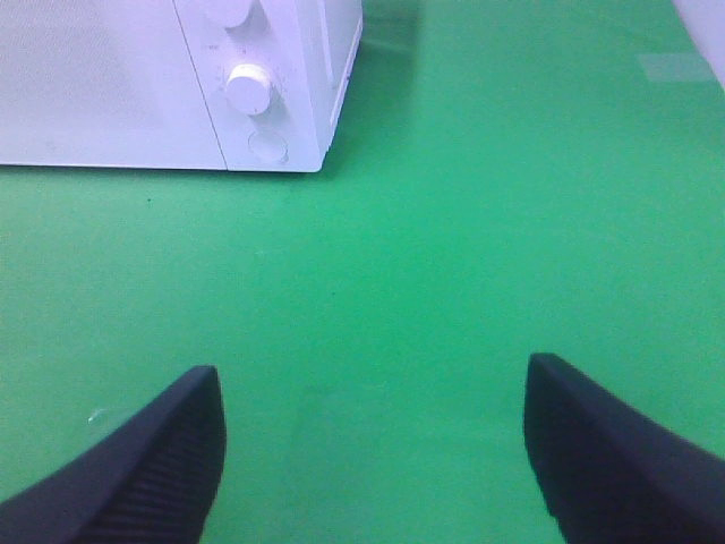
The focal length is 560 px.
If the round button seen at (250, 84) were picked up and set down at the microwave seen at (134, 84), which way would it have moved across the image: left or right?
Left.

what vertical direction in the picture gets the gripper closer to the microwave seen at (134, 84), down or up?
Up.

